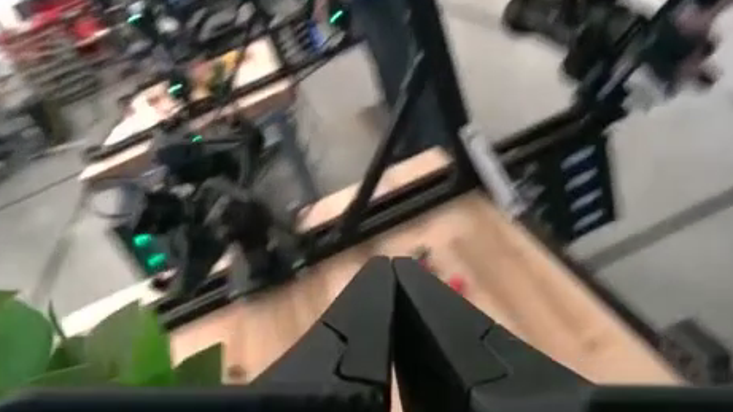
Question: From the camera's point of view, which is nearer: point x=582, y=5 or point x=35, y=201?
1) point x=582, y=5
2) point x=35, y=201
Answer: 1

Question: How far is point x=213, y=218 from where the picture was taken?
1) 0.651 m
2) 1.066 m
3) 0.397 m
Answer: 1

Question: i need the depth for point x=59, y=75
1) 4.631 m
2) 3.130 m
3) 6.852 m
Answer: 1

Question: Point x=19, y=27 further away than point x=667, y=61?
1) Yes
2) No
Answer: 1

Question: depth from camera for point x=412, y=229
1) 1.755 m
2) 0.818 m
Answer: 2

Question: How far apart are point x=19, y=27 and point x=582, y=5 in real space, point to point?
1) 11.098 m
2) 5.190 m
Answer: 2

